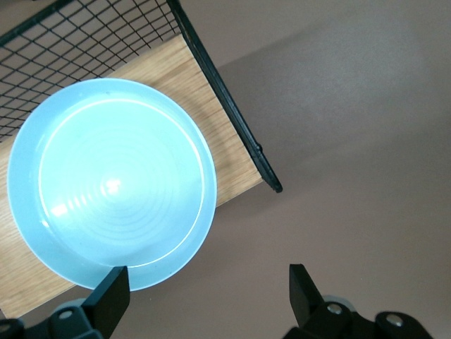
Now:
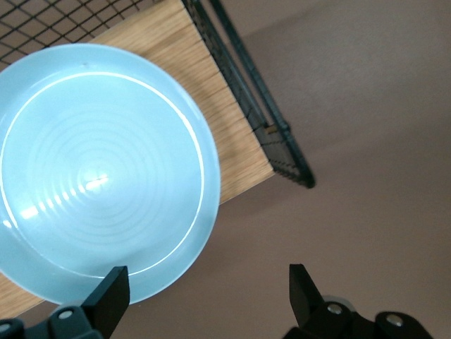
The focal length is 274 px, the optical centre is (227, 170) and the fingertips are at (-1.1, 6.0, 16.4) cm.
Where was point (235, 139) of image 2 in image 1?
[230, 152]
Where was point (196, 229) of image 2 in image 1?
[197, 227]
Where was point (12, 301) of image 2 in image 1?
[47, 286]
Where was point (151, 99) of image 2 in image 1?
[160, 120]
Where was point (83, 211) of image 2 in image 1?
[105, 212]
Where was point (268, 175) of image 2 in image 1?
[258, 181]
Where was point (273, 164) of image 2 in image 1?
[262, 172]
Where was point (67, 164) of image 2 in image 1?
[92, 173]
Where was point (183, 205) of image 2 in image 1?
[187, 207]
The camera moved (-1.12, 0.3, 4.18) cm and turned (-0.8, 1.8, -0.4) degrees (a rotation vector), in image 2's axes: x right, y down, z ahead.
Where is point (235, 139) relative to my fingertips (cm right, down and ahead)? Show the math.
Same point in image 1: (230, 152)
Lens distortion: small, but the point shifts too little to triangulate reliably
Depth by eye ≈ 20.3 cm
Right of the camera = (x - centre x) * depth / focal length = (235 - 227) * 20.3 / 274 = 0.6 cm
Down from the camera = (y - centre y) * depth / focal length = (139 - 170) * 20.3 / 274 = -2.3 cm
From the fingertips = (right, down, depth) - fingertips = (0.6, -2.3, 20.3) - (-1.1, 6.0, 16.4) = (1.7, -8.3, 3.9) cm
Between the fingers? no
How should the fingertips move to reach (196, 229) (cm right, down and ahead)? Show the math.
Same point in image 1: (197, 227)
Lens distortion: small
With the camera's turn undone = (197, 227) rotated by (0.8, -1.8, 0.4) degrees = (188, 223)
Disparity in x = 188 - 196 = -8 px, too small to triangulate
Depth by eye ≈ 19.9 cm
Right of the camera = (x - centre x) * depth / focal length = (196 - 227) * 19.9 / 274 = -2.3 cm
Down from the camera = (y - centre y) * depth / focal length = (229 - 170) * 19.9 / 274 = 4.3 cm
From the fingertips = (right, down, depth) - fingertips = (-2.3, 4.3, 19.9) - (-1.1, 6.0, 16.4) = (-1.2, -1.7, 3.5) cm
Between the fingers? no
